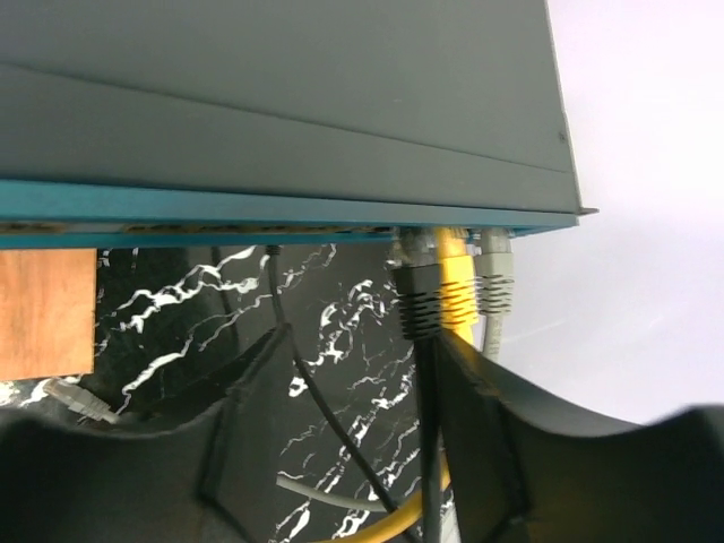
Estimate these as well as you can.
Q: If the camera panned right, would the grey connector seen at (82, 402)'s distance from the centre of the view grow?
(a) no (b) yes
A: (b)
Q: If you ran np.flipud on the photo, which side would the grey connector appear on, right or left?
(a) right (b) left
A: (b)
